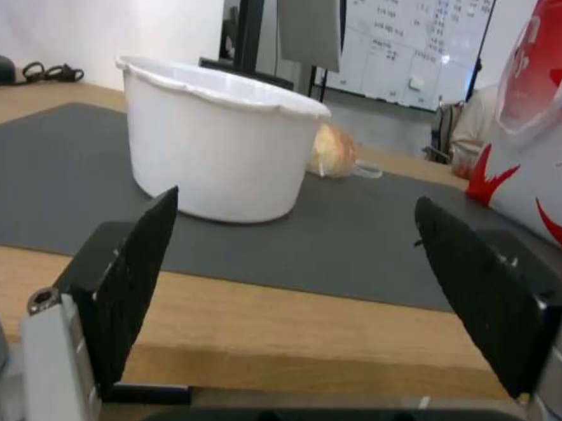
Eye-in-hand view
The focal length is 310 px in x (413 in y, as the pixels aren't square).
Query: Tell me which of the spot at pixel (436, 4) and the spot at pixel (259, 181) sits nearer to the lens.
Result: When the spot at pixel (436, 4) and the spot at pixel (259, 181) are compared by distance to the camera, the closer is the spot at pixel (259, 181).
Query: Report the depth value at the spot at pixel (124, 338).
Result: The scene depth at the spot at pixel (124, 338) is 8.8 centimeters.
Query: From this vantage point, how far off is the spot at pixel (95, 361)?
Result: The spot at pixel (95, 361) appears at a camera distance of 7.8 centimeters.
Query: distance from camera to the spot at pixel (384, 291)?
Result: The depth of the spot at pixel (384, 291) is 27.5 centimeters.
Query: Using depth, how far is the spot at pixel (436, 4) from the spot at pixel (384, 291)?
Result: The distance of the spot at pixel (436, 4) from the spot at pixel (384, 291) is about 311.0 centimeters.
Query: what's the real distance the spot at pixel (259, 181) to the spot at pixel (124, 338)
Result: The spot at pixel (259, 181) and the spot at pixel (124, 338) sit about 20.7 centimeters from each other.
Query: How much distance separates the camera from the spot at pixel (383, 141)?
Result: The scene depth at the spot at pixel (383, 141) is 324.1 centimeters.
